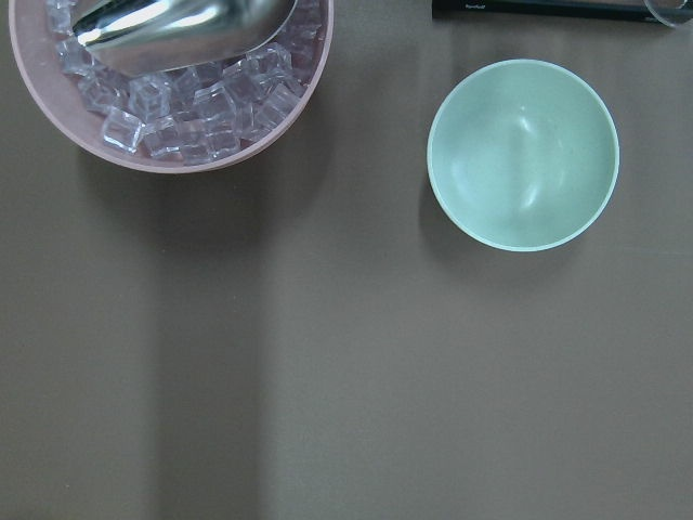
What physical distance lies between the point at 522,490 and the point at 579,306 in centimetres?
15.7

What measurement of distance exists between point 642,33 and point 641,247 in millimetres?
177

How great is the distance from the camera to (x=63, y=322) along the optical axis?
0.400 meters

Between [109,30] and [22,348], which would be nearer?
[109,30]

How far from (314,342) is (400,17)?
0.273m

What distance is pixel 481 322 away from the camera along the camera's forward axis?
40.7 centimetres

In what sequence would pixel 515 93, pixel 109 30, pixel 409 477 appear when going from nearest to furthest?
pixel 109 30 → pixel 515 93 → pixel 409 477

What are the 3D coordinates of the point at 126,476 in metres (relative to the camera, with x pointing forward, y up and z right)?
(0.400, -0.174, -0.177)

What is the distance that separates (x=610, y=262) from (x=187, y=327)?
0.347m

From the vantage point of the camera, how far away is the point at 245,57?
34.2 cm

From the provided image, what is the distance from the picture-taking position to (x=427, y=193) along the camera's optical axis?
16.03 inches

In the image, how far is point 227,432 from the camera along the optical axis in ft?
1.318

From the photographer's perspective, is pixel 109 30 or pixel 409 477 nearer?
pixel 109 30

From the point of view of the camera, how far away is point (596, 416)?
0.408 metres

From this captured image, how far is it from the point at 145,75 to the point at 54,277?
18.1 cm

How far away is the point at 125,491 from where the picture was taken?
39.9 cm

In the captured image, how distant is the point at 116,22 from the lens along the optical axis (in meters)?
0.306

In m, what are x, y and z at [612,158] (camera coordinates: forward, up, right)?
(0.357, 0.071, 0.189)

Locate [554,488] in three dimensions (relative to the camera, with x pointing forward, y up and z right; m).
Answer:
(0.406, -0.187, 0.168)

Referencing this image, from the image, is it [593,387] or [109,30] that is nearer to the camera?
[109,30]

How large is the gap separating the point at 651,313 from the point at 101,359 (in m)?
0.447

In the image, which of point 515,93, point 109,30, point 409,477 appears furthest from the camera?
point 409,477

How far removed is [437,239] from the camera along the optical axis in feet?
1.335
